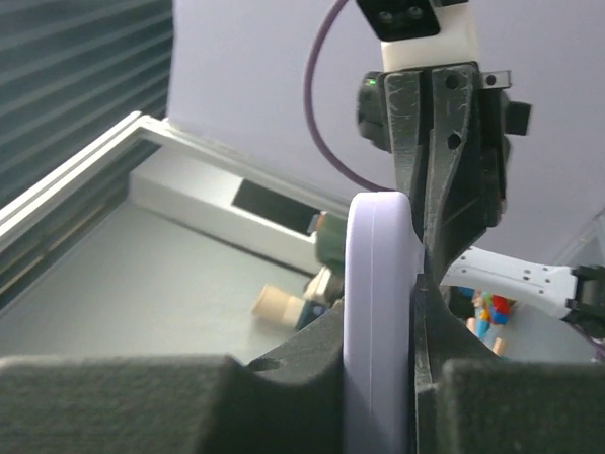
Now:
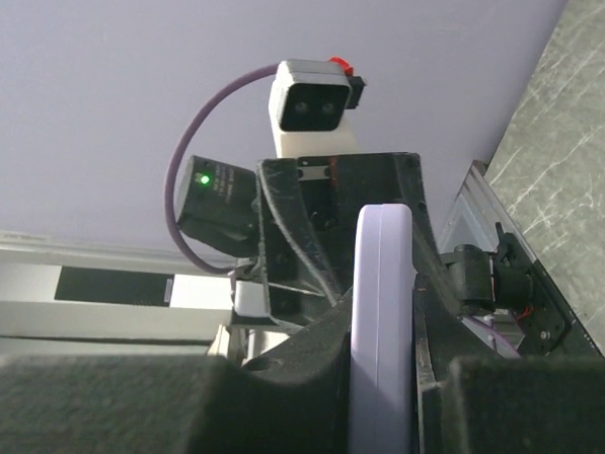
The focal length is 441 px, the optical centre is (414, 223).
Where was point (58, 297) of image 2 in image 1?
[233, 204]
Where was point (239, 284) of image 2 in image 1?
hidden
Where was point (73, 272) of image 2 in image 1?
[250, 186]
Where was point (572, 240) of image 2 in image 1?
out of view
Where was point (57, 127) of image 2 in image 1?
[281, 69]
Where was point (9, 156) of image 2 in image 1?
[241, 85]
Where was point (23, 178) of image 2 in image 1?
[244, 104]
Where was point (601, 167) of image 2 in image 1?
out of view
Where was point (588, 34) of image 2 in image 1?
out of view
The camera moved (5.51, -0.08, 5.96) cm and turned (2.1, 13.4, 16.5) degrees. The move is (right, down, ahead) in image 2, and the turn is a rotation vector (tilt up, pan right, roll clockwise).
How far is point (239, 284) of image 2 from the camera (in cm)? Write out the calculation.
In image 1: hidden, so can't triangulate
Depth ≈ 42.6 cm
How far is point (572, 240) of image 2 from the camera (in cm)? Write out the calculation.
In image 1: out of view, so can't triangulate
Depth ≈ 58.7 cm
